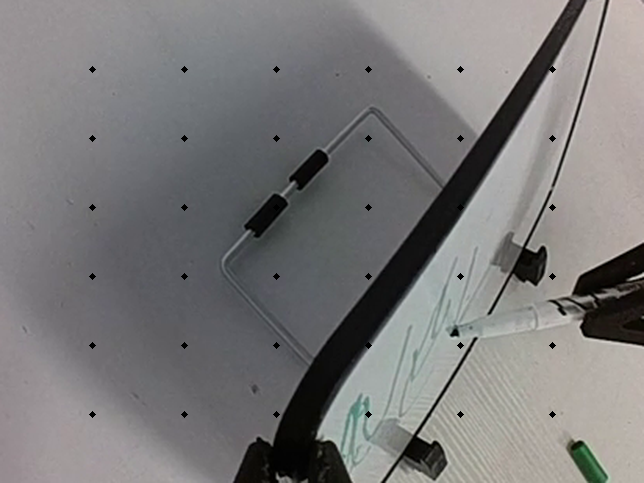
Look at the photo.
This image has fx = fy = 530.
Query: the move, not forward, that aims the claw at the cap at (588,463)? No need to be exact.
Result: right by 21 cm; down by 22 cm
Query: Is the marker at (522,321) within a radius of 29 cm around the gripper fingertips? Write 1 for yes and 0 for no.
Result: 1
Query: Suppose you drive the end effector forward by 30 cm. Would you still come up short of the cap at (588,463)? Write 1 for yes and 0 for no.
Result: 0
